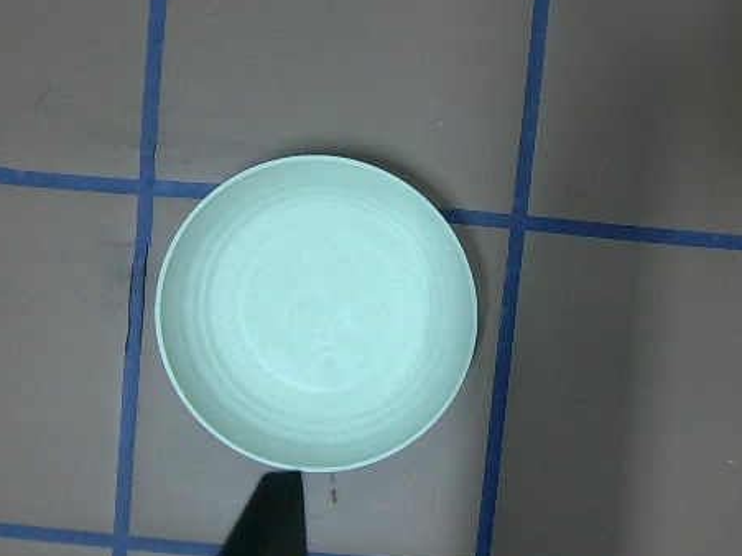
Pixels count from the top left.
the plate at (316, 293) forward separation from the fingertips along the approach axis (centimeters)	33.8
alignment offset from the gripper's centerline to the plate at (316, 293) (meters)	0.116 left, then 0.031 down
